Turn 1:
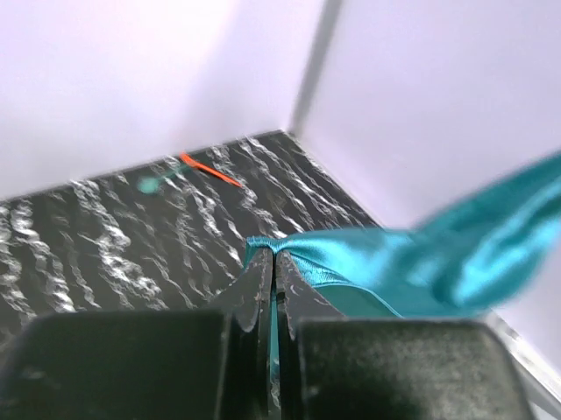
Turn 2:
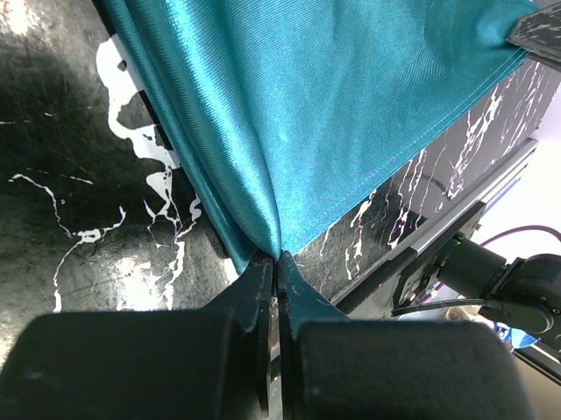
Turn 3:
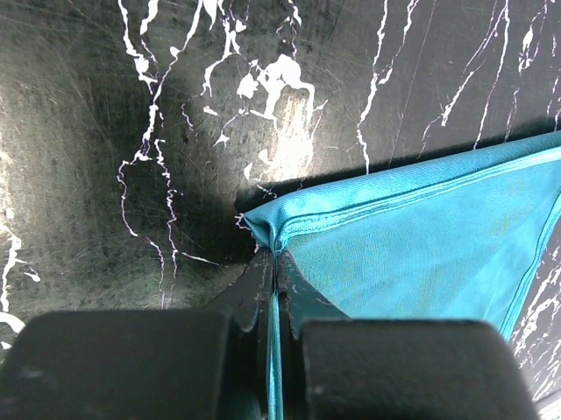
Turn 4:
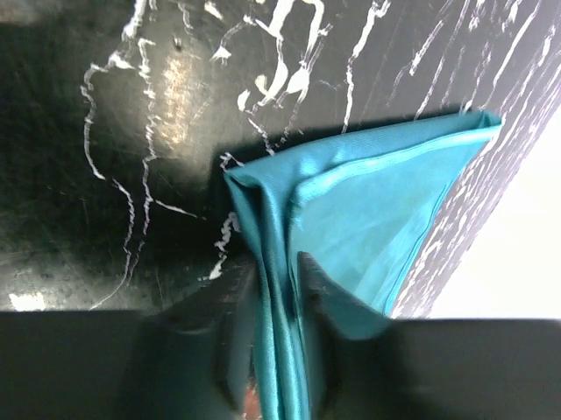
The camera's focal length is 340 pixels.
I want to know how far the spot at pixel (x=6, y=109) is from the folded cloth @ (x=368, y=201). 6.2 in.
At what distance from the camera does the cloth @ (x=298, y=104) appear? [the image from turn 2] 5.7 in.
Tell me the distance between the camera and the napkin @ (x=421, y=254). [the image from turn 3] 8.1 in.
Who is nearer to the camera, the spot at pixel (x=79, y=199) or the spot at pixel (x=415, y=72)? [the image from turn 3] The spot at pixel (x=79, y=199).
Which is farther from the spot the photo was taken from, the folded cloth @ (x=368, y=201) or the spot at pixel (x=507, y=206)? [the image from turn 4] The spot at pixel (x=507, y=206).
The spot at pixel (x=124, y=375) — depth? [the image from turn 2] 1.2 in.
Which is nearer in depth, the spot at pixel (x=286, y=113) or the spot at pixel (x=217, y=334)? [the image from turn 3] The spot at pixel (x=217, y=334).
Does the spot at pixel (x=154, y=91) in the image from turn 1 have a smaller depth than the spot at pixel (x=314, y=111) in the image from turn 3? No.
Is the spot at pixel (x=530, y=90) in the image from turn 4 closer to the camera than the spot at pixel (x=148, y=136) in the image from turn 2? No.
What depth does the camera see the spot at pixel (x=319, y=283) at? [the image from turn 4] 4.0 in.
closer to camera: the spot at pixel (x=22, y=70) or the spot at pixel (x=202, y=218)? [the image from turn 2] The spot at pixel (x=22, y=70).
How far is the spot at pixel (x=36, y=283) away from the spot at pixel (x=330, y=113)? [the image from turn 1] 31.9 in.
